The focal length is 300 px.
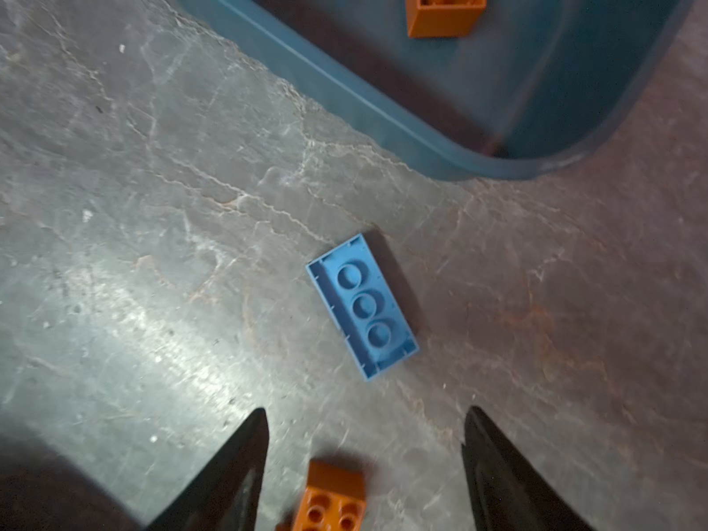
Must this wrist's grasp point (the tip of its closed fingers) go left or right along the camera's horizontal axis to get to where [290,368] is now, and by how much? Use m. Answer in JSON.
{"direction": "left", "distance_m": 0.035}

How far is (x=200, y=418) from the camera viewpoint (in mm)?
162

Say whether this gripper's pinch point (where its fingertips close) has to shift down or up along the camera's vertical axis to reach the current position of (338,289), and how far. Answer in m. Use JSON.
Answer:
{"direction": "up", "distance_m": 0.037}

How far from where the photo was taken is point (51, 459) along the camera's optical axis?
0.159m

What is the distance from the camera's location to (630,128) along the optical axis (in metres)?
0.166

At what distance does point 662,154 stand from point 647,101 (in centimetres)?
3.0

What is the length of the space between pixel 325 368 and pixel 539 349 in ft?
0.404

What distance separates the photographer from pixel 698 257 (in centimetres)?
17.3

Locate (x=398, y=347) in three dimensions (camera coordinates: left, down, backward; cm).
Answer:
(-2.3, 4.0, -15.5)

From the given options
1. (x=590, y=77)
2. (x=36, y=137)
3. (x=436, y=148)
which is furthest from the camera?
(x=36, y=137)

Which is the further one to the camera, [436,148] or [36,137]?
[36,137]

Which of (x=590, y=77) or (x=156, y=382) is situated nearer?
(x=590, y=77)

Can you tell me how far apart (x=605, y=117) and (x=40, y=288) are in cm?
25.6

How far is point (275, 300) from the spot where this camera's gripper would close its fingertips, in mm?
83

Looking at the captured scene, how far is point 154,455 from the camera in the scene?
16.2 centimetres

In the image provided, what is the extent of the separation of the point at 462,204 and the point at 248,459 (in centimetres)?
14.5

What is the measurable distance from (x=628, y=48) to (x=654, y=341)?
6.18 inches

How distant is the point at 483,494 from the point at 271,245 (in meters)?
0.130

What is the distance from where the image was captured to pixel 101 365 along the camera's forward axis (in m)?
0.157

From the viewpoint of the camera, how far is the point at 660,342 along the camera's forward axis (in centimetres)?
17.6

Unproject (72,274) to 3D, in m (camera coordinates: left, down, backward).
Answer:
(0.142, 0.004, -0.154)

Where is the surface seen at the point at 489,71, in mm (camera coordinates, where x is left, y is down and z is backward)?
(-73, -98, -156)

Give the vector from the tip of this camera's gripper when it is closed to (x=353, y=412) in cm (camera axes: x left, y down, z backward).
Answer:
(0.1, 2.8, -7.1)

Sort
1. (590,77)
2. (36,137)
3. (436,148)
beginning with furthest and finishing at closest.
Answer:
(36,137) > (590,77) > (436,148)

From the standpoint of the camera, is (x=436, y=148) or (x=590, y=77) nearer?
(x=436, y=148)

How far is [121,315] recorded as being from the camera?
0.156 meters

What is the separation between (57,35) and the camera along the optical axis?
0.146 m
